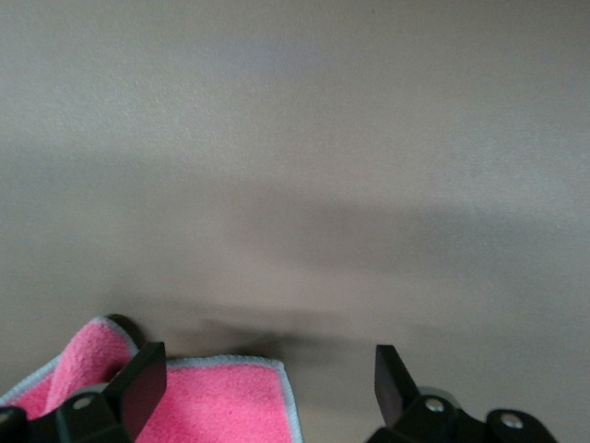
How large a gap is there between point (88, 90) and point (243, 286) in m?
0.120

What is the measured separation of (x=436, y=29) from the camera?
0.541 ft

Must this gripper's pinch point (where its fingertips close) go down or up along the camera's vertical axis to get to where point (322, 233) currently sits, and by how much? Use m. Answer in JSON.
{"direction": "up", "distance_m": 0.055}

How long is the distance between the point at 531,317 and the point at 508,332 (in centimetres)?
1.4

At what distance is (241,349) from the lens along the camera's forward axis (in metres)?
0.187

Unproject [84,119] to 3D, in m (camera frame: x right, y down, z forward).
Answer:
(-0.102, -0.050, 0.170)

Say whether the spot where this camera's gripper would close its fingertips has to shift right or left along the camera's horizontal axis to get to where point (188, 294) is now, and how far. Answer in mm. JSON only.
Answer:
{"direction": "left", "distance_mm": 45}

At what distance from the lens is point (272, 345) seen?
18.6 cm

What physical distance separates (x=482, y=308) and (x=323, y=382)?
9.2 centimetres

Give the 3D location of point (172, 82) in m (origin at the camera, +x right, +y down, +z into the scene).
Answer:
(-0.059, -0.066, 0.168)

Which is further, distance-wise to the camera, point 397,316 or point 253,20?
point 397,316

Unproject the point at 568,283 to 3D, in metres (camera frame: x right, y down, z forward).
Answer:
(0.139, 0.031, 0.182)

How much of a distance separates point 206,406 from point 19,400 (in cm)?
9.5

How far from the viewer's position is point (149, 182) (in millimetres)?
174

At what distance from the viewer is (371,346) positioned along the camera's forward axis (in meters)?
0.186

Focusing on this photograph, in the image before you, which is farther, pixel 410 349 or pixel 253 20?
pixel 410 349

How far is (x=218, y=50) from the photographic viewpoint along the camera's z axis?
0.166 metres

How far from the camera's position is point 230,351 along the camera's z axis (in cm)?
18.7

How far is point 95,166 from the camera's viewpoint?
0.173 m

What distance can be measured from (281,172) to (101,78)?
0.096 meters

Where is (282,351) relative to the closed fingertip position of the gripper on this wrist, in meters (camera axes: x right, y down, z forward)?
(0.003, 0.007, 0.023)

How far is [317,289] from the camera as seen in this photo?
18.2 cm

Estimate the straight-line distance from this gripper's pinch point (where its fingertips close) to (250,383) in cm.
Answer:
3.5

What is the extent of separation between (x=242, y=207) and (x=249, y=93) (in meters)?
0.054
